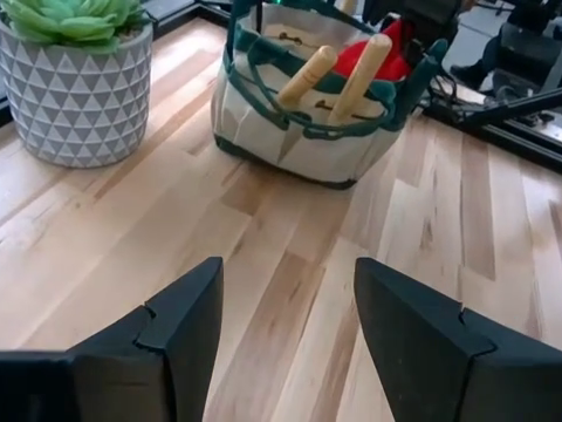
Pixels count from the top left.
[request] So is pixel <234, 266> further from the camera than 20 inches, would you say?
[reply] no
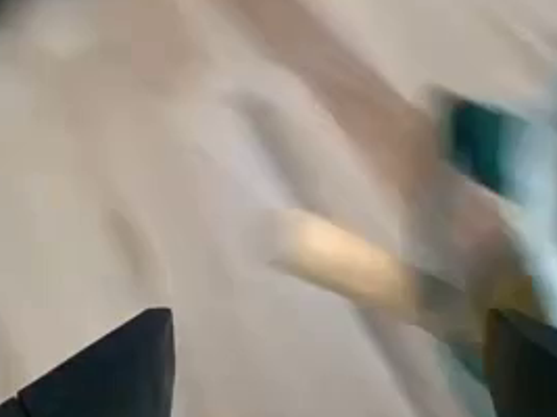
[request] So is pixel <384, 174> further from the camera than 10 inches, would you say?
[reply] yes
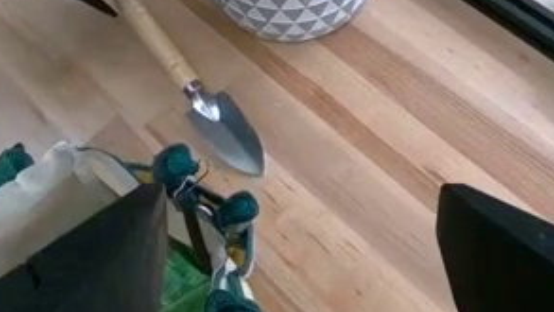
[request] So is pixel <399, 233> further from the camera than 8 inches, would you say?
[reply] yes
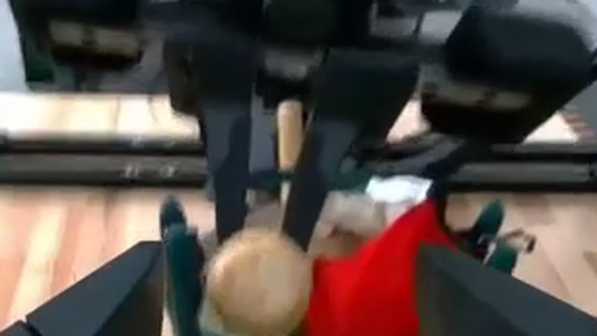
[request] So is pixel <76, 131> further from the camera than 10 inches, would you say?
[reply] yes
